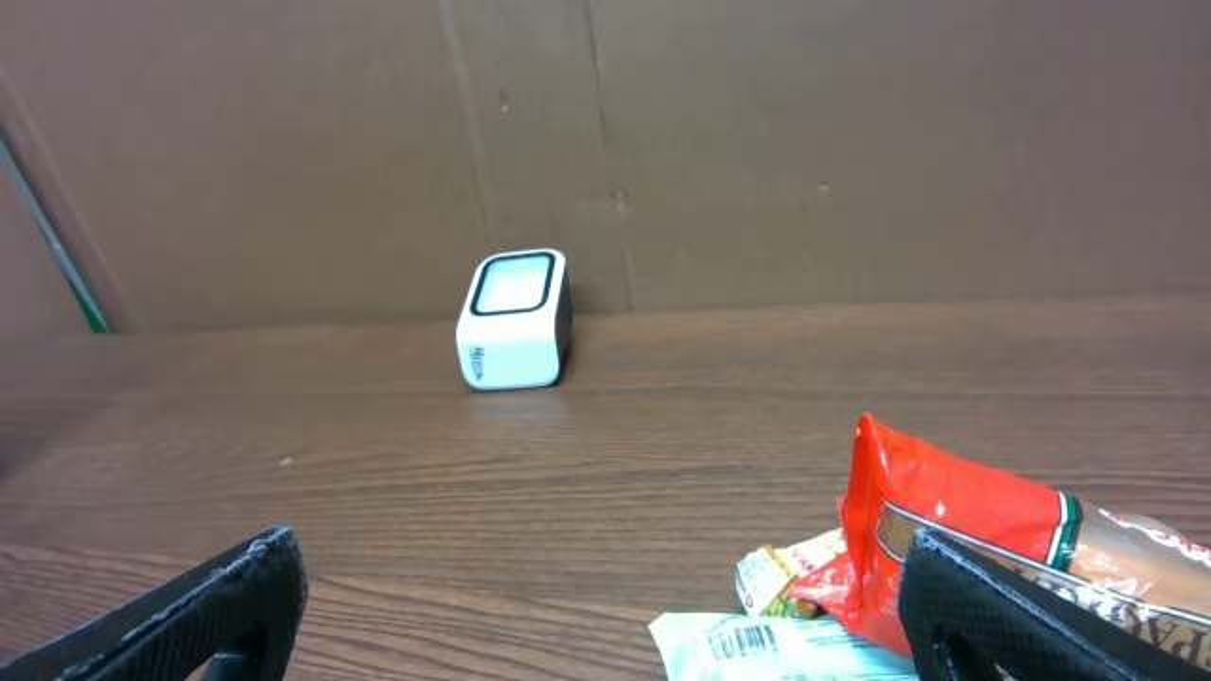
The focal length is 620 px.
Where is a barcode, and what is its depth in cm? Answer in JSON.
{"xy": [729, 642], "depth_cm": 21.5}
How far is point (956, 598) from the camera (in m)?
0.080
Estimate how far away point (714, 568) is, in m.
0.328
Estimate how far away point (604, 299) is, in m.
0.666
